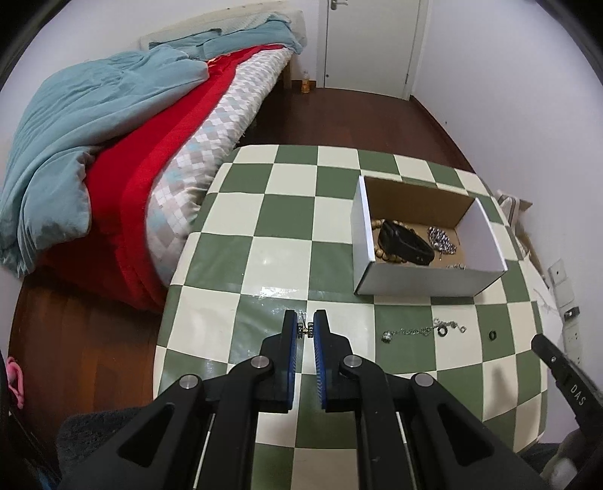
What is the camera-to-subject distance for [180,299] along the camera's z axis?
25.0 cm

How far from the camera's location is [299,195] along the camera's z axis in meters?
0.34

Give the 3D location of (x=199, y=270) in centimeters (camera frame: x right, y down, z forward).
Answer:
(-13.1, 1.8, 27.2)

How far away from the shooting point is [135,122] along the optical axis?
39.6cm

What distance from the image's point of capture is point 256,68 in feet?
2.56

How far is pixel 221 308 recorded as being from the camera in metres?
0.25

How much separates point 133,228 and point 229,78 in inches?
26.61

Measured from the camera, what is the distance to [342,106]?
61.20 inches

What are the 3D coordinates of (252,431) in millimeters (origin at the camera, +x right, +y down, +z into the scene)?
(-13, 45, 46)

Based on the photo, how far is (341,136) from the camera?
4.167ft

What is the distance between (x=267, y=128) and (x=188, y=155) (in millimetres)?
1121

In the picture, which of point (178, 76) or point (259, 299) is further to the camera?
point (178, 76)

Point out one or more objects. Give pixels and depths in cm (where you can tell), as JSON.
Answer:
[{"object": "box", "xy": [422, 281], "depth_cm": 22.1}, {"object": "tabletop", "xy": [279, 211], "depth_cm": 32.5}, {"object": "small earring", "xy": [305, 328]}]

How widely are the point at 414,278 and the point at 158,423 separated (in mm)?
235

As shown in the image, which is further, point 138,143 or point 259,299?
point 138,143

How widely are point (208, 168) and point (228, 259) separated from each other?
9.51 inches

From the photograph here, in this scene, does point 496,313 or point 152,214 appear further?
point 152,214

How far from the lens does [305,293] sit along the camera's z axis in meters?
0.26
